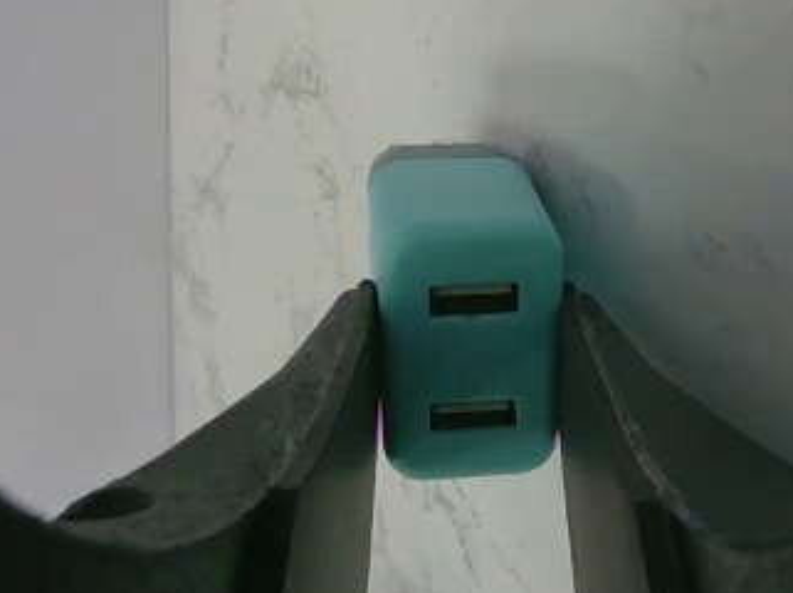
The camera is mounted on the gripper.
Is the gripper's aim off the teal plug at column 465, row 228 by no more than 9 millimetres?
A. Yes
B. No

B.

